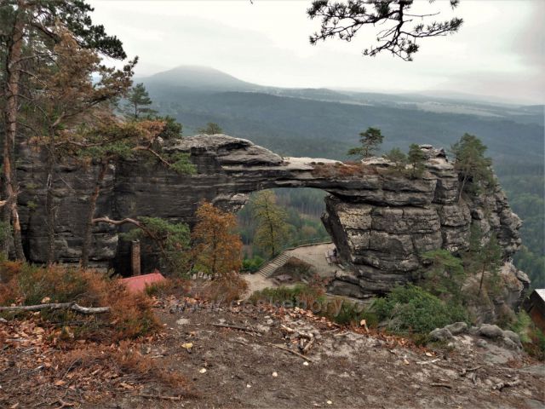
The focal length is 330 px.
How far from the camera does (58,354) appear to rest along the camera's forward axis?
576 cm

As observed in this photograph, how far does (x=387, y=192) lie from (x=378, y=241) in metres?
5.30

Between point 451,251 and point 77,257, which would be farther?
point 451,251

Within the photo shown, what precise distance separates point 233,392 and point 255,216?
128ft

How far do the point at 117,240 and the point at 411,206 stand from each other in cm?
2935

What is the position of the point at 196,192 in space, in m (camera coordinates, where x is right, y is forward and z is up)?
(-7.26, 31.80, 1.10)

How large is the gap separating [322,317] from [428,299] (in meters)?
7.76

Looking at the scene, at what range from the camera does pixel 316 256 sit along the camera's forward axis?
41.5 metres

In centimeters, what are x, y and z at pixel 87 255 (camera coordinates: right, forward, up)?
(-972, 1752, -266)

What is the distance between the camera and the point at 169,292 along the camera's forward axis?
11555mm

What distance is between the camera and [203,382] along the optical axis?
6.13m

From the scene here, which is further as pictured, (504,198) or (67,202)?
(504,198)

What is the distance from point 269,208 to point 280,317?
3484 cm

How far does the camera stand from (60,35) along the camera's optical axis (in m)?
12.0

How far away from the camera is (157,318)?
8.22m

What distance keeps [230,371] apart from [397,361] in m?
4.01

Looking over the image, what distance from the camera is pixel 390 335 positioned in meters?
9.32

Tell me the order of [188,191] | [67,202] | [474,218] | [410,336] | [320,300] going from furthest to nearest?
[474,218] → [188,191] → [67,202] → [320,300] → [410,336]

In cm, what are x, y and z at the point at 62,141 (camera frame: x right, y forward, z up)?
(-889, 1413, 265)

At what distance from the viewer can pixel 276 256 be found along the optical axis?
135 ft

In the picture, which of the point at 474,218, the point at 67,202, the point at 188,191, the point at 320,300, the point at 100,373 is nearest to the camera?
the point at 100,373

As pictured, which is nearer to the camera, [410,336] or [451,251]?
[410,336]

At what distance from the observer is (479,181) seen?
4009cm
